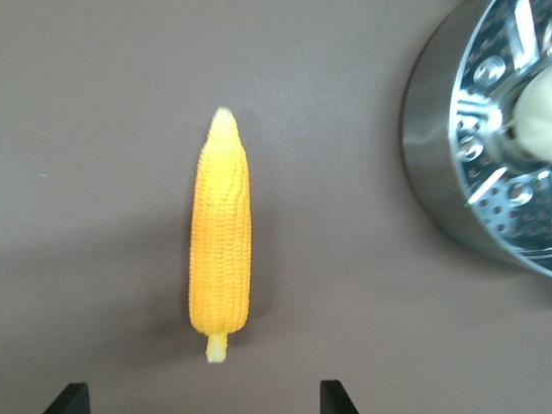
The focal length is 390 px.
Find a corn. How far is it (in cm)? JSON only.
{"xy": [221, 220], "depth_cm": 29.1}
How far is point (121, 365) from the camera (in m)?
0.356
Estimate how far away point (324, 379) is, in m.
0.359
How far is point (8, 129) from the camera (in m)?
0.313
